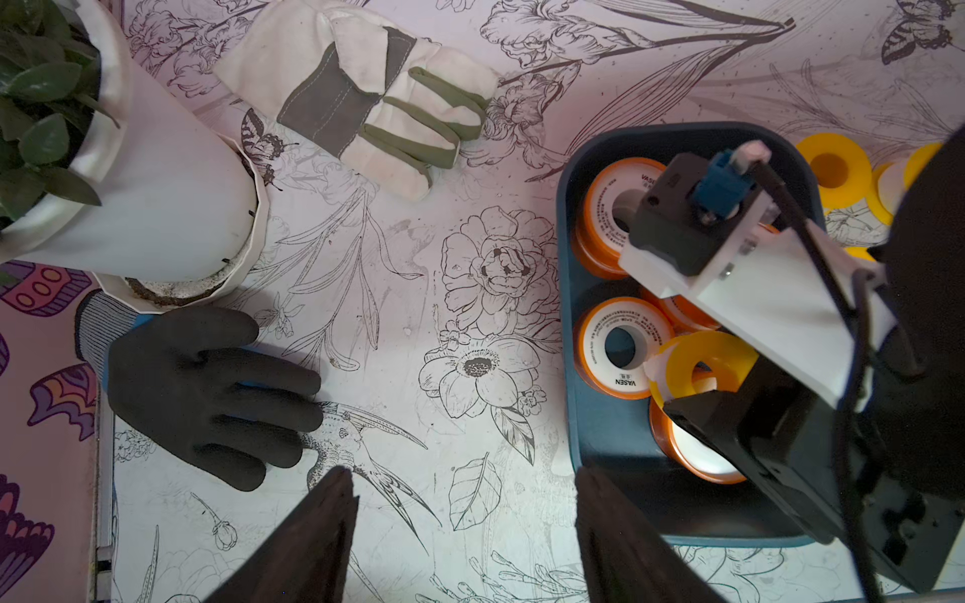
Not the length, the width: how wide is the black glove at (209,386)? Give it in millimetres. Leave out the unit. 117
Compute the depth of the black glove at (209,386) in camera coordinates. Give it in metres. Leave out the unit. 0.270
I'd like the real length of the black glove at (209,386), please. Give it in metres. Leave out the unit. 0.176
